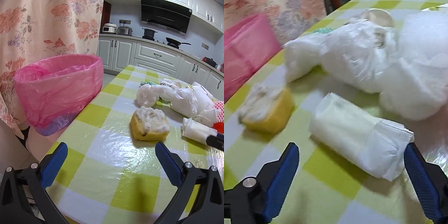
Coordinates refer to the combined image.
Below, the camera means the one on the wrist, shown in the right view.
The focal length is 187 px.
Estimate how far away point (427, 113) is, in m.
0.133
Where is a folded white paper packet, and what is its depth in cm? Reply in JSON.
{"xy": [360, 136], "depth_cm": 13.5}
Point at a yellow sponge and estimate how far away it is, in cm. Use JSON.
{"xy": [267, 109], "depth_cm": 18.7}
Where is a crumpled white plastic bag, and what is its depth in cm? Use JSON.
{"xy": [367, 57], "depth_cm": 17.0}
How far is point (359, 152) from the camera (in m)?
0.131
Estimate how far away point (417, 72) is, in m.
0.118
